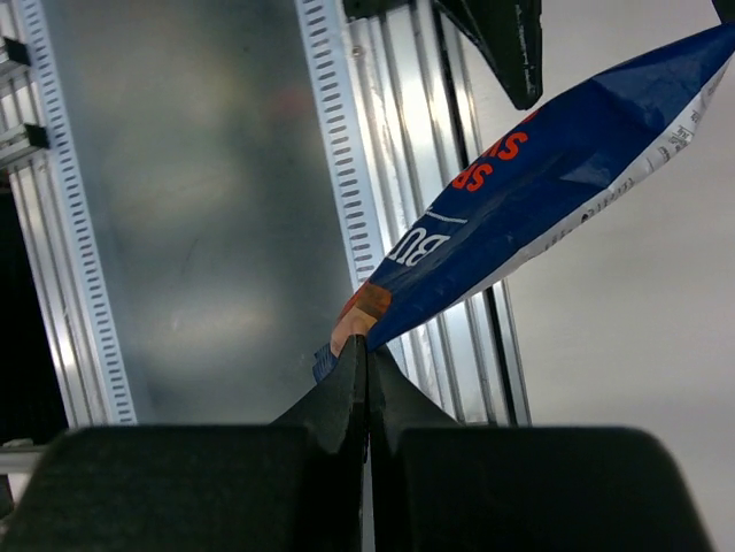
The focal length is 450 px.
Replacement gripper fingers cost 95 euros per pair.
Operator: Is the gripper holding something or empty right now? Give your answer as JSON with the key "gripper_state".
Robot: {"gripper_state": "holding something"}
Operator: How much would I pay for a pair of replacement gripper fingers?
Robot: 95 euros
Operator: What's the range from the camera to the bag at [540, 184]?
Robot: 151 mm
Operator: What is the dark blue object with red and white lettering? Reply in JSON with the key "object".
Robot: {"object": "plastic packet"}
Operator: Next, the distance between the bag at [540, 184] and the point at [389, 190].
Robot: 301 mm
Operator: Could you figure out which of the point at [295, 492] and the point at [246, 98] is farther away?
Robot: The point at [246, 98]
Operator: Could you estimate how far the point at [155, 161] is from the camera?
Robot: 528 mm
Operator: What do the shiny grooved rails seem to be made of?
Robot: The shiny grooved rails seem to be made of metal, probably aluminium.
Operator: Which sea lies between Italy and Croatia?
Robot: The Adriatic Sea lies between Italy and Croatia.
